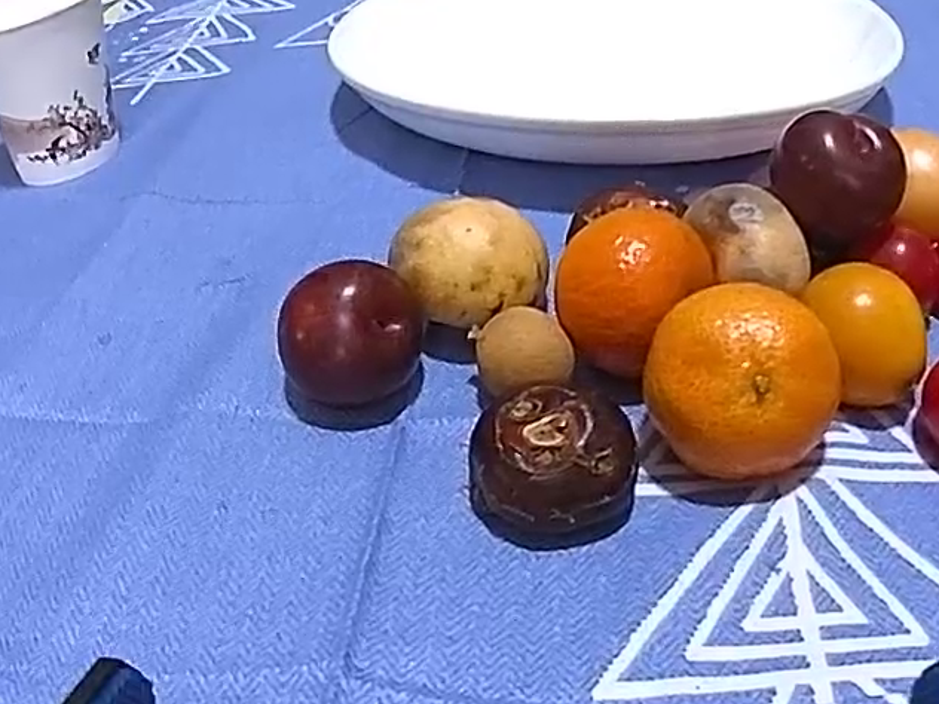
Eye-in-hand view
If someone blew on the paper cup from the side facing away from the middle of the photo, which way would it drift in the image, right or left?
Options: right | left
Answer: right
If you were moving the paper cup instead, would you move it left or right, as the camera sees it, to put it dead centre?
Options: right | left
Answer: right
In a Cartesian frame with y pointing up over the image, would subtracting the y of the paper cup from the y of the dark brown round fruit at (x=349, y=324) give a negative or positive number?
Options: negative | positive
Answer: negative
